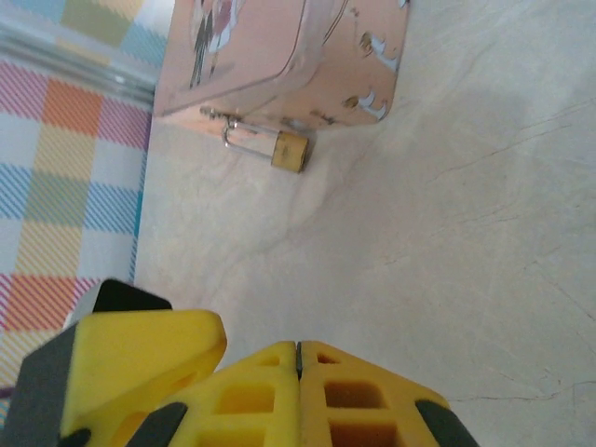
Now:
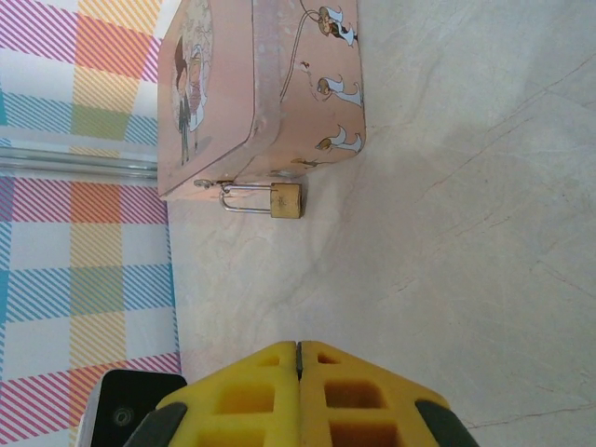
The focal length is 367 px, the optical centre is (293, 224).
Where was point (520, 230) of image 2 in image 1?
[525, 230]
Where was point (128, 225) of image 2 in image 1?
[104, 141]
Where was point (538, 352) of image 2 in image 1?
[510, 344]
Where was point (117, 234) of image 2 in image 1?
[90, 147]
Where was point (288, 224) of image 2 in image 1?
[284, 177]
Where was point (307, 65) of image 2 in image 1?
[357, 14]
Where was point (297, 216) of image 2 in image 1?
[297, 170]
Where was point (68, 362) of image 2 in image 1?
[13, 266]
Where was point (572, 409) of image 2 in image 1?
[526, 397]
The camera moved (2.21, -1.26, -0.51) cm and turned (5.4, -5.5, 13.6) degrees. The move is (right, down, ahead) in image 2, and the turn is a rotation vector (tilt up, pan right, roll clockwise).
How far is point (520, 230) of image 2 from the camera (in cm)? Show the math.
Match in image 1: (525, 230)
Lens distortion: small
With the camera's turn undone = (525, 230) rotated by (-5.4, 5.5, -13.6) degrees = (576, 203)
Disparity in x = 576 − 520 = 56 px
Pixels from centre = 576 − 293 = 283 px
Depth = (focal length × move right − pixels from centre × move ahead) ÷ disparity = (367 × 2.21 − 283 × (-0.51)) ÷ 56 = (811.07 − (-144.33)) ÷ 56 = 955.4 ÷ 56 = 17.1 cm
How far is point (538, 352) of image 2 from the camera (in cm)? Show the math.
Match in image 1: (510, 344)
Lens distortion: small
With the camera's turn undone = (510, 344) rotated by (-5.4, 5.5, -13.6) degrees = (598, 328)
Disparity in x = 598 − 538 = 60 px
Pixels from centre = 598 − 293 = 305 px
Depth = (focal length × move right − pixels from centre × move ahead) ÷ disparity = (367 × 2.21 − 305 × (-0.51)) ÷ 60 = (811.07 − (-155.55)) ÷ 60 = 966.62 ÷ 60 = 16.1 cm
